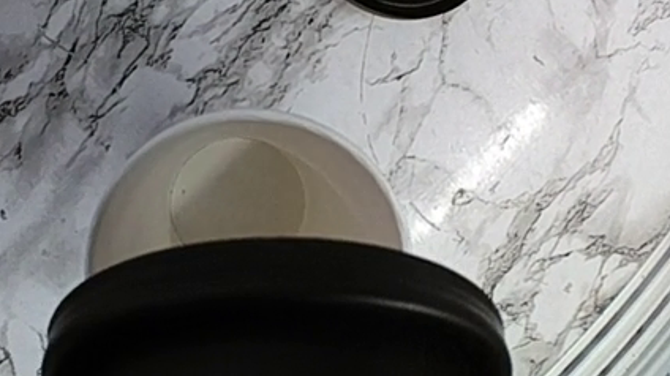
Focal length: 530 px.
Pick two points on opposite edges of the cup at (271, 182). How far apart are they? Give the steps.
Physical size ≈ 7.0 cm
Endpoints: (105, 197), (378, 174)
Apparent size = √((378 - 105)² + (197 - 174)²) = 274 px
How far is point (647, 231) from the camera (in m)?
0.272
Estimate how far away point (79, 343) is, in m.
0.071
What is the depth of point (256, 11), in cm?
23.6
